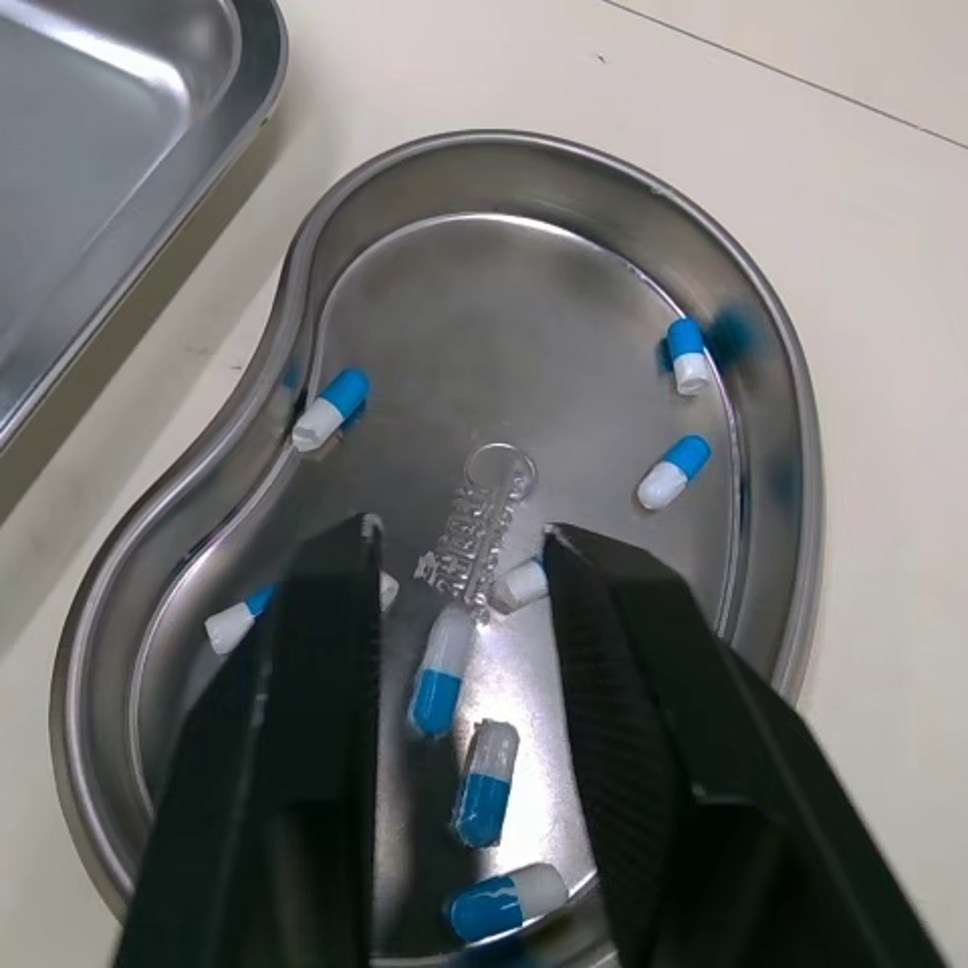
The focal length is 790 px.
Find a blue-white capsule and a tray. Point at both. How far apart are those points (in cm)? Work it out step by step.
Blue-white capsule: at (503, 902), depth ≈ 12.7 cm
Tray: at (503, 277), depth ≈ 18.6 cm
Gap across the image ≈ 11.8 cm
Depth gap = 18.6 - 12.7 = 5.9 cm
Straight-line distance = √(gap across the image² + depth gap²) = √(11.8² + 5.9²) = 13.2 cm
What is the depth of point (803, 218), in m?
0.214
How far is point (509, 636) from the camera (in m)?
0.153
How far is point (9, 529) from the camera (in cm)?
14.9
